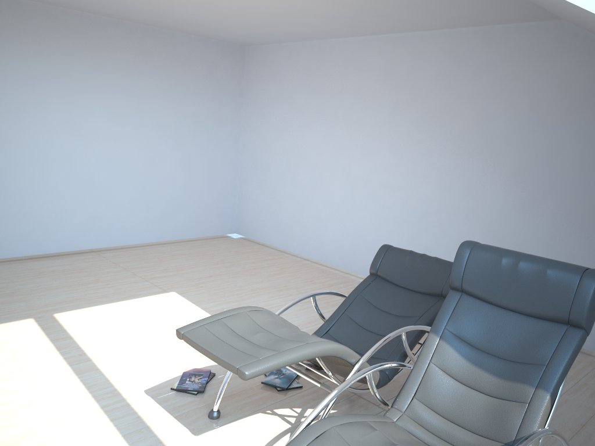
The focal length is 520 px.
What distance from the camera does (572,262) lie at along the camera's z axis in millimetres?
4693

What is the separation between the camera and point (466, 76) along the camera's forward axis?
5295mm

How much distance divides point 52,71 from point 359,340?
4.82m

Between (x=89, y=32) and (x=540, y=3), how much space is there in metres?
4.96

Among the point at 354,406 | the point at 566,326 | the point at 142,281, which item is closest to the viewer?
the point at 566,326

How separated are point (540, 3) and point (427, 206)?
258 cm

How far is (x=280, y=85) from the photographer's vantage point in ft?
23.9

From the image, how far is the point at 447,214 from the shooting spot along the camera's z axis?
557 cm

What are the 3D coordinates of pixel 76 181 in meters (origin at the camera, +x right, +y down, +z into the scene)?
(-2.74, -0.52, 6.40)

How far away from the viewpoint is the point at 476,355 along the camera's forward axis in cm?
264

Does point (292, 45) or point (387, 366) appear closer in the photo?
point (387, 366)

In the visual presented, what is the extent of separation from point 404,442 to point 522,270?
3.44ft

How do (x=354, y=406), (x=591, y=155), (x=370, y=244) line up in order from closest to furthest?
(x=354, y=406)
(x=591, y=155)
(x=370, y=244)

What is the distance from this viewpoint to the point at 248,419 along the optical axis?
3208 mm

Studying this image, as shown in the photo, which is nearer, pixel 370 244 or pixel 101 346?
pixel 101 346

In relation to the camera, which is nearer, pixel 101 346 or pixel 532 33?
pixel 101 346

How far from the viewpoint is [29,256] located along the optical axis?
20.3 ft

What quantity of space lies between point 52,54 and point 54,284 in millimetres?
2663

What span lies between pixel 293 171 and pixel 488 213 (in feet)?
9.51

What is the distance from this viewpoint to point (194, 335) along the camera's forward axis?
107 inches

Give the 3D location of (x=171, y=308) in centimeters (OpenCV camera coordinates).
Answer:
(-121, 82, 497)

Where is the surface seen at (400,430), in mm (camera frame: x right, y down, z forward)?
(497, 1004, 2496)

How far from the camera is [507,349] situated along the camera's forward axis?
2575 millimetres
